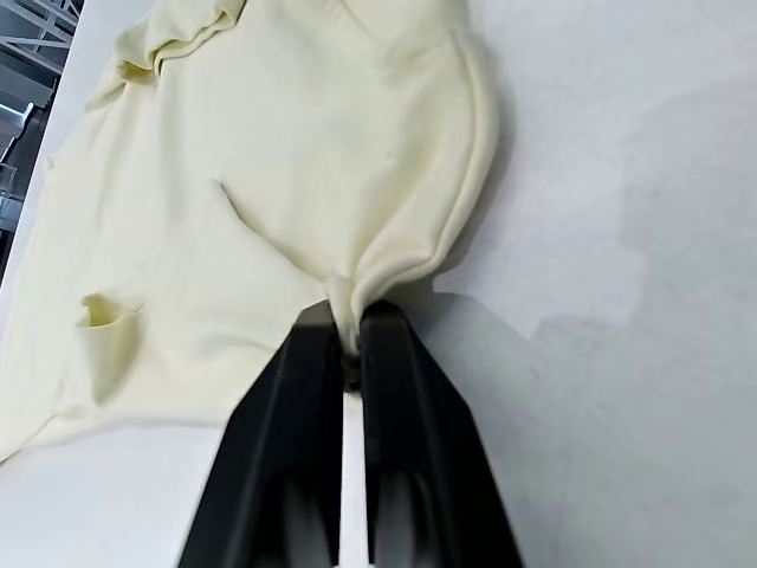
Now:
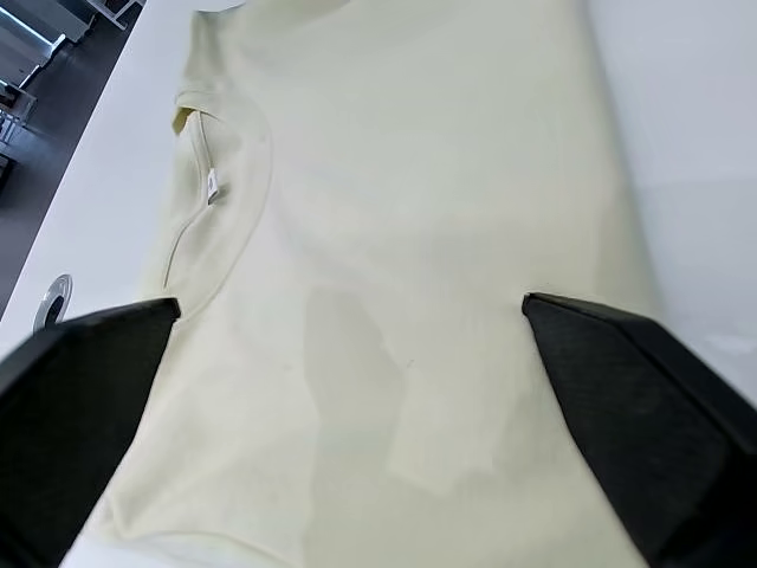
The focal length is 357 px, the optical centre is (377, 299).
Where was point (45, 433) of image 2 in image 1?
on the gripper
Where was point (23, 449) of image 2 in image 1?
on the gripper
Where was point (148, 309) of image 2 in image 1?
on the gripper
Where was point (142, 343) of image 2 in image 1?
on the gripper
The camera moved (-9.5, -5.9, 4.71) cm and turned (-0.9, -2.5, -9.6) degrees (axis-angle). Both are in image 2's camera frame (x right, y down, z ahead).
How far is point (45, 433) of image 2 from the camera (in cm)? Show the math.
In image 1: it moves with the camera, so can't triangulate
Depth ≈ 5.7 cm
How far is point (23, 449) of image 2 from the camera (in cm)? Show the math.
In image 1: it moves with the camera, so can't triangulate
Depth ≈ 5.3 cm
